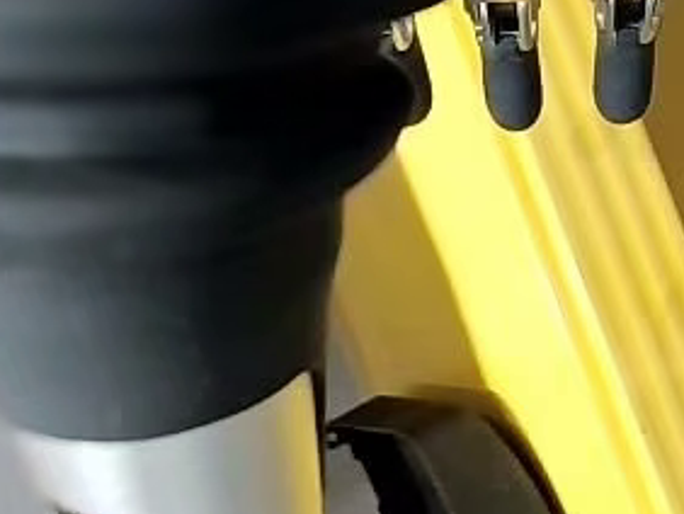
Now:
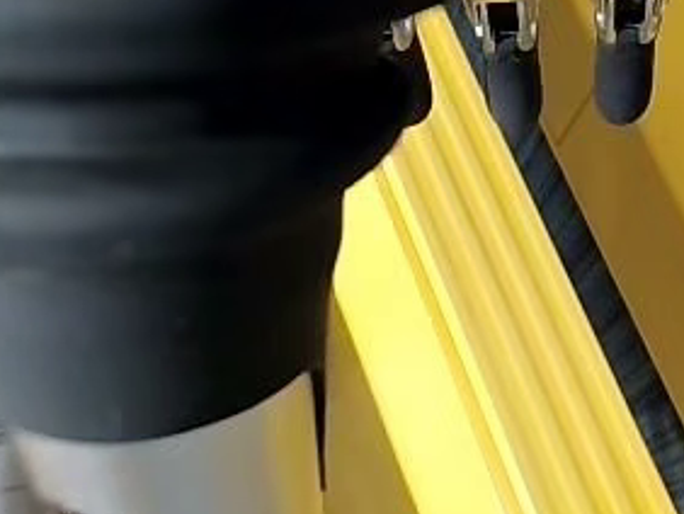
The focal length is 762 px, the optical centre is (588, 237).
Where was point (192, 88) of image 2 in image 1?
on the gripper
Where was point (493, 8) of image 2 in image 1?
on the gripper
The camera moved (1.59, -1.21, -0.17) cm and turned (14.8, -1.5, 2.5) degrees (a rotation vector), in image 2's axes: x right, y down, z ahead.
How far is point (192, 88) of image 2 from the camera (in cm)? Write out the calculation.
Match in image 1: it moves with the camera, so can't triangulate
Depth ~ 5.0 cm
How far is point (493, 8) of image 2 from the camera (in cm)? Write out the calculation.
Match in image 1: it moves with the camera, so can't triangulate
Depth ~ 15.3 cm
